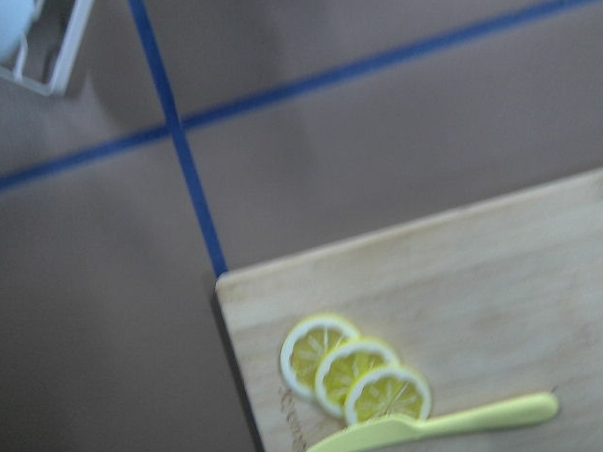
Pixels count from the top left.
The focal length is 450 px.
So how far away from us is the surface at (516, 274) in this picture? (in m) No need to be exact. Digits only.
0.29

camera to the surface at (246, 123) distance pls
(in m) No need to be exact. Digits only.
0.31

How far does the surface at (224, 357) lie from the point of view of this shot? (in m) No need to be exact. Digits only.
0.33

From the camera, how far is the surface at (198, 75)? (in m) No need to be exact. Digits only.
0.30

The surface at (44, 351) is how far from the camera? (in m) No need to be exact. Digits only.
0.33

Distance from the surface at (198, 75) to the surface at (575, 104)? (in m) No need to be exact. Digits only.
0.25

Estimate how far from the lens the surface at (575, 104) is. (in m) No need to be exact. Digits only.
0.29

